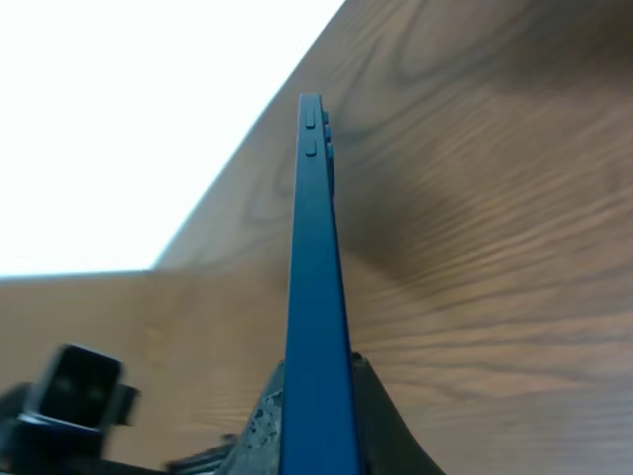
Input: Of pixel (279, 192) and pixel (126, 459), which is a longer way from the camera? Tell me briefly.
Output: Depth comparison of pixel (279, 192) and pixel (126, 459): the farther is pixel (126, 459).
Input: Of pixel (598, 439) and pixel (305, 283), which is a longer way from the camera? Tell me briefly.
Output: Depth comparison of pixel (598, 439) and pixel (305, 283): the farther is pixel (598, 439).
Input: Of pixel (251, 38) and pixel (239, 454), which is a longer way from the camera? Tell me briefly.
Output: Depth comparison of pixel (251, 38) and pixel (239, 454): the farther is pixel (251, 38).
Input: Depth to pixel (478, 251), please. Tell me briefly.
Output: The camera is separated from pixel (478, 251) by 29 cm.
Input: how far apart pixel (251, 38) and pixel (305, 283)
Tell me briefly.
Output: The distance separating pixel (251, 38) and pixel (305, 283) is roughly 39 cm.
